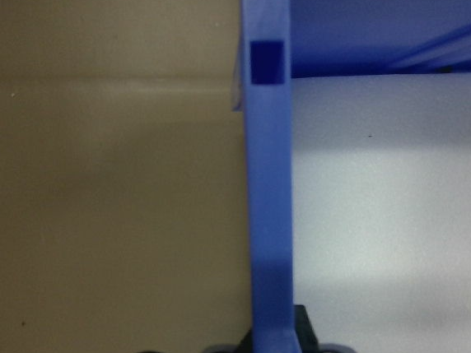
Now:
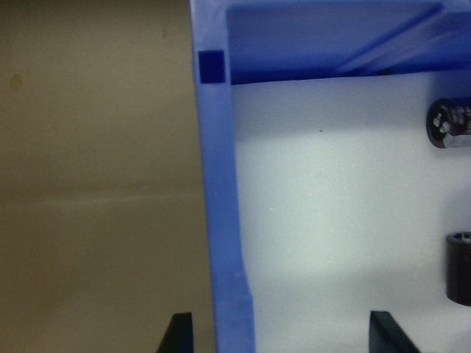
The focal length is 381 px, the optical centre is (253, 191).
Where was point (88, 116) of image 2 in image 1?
[110, 7]
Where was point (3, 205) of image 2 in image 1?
[30, 87]
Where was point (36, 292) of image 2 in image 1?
[56, 172]
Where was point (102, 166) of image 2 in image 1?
[121, 56]
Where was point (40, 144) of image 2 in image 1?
[66, 31]
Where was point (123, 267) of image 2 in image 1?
[136, 154]
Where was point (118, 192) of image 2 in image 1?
[134, 82]
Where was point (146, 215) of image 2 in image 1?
[159, 106]
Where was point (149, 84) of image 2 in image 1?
out of view
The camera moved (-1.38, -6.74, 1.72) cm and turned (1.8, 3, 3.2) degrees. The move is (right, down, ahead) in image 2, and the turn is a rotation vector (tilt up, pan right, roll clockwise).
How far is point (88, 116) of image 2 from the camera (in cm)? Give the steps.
Match in image 1: (110, 7)
Lens distortion: small
Corrected for the turn = (110, 7) rotated by (-1.8, -3, -3.2) degrees = (79, 27)
Shift in y = 27 - 116 = -89 px
Pixels from centre = 27 - 191 = -164 px
Depth = (focal length · move down - pixels from centre · move ahead) / shift = (381 · (-6.74) - (-164) · 1.72) / (-89) = (-2567.94 - (-282.08)) / (-89) = -2285.86 / (-89) = 25.7 cm
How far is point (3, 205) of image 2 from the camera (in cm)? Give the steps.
Match in image 1: (30, 87)
Lens distortion: small
Corrected for the turn = (30, 87) rotated by (-1.8, -3, -3.2) degrees = (-1, 110)
Shift in y = 110 - 205 = -95 px
Pixels from centre = 110 - 191 = -81 px
Depth = (focal length · move down - pixels from centre · move ahead) / shift = (381 · (-6.74) - (-81) · 1.72) / (-95) = (-2567.94 - (-139.32)) / (-95) = -2428.62 / (-95) = 25.6 cm
